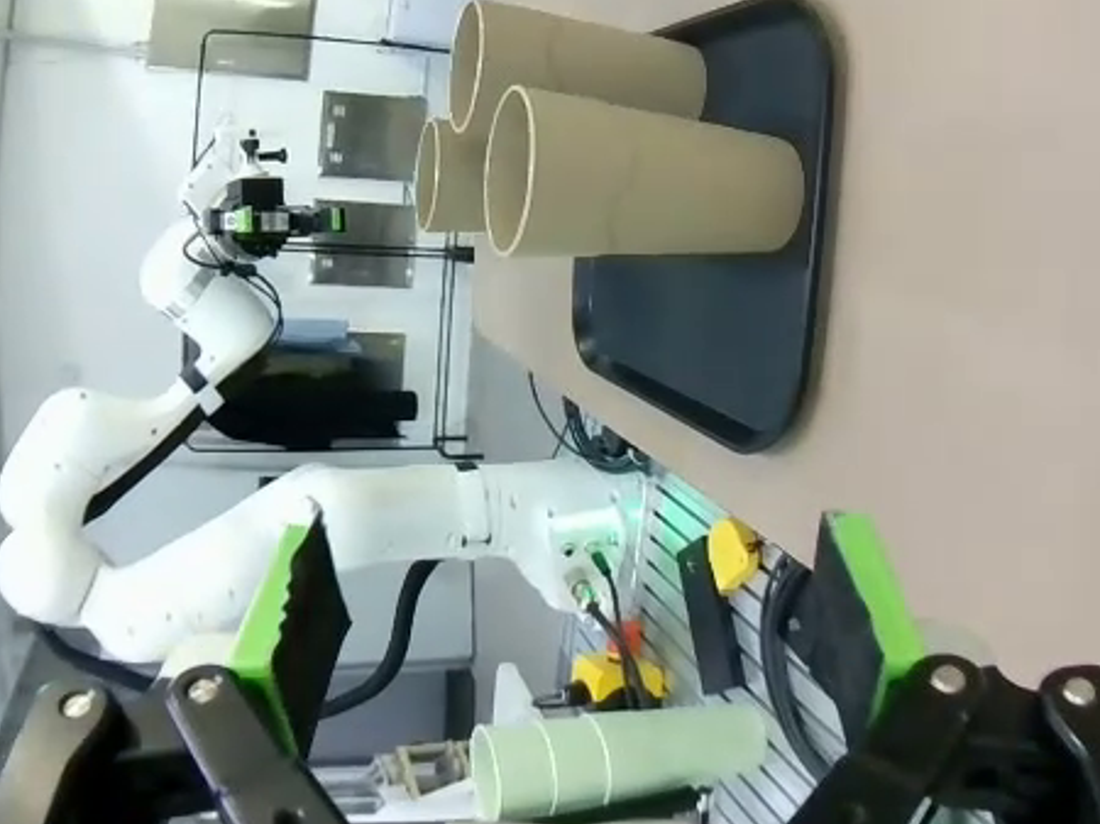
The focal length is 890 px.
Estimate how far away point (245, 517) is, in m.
0.90
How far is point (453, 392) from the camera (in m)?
4.43
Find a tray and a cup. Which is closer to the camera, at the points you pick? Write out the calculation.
Tray: at (702, 336), depth ≈ 56.6 cm
Cup: at (507, 42), depth ≈ 50.9 cm
Depths: 50.9 < 56.6
Closer to the camera: cup
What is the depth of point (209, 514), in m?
4.05
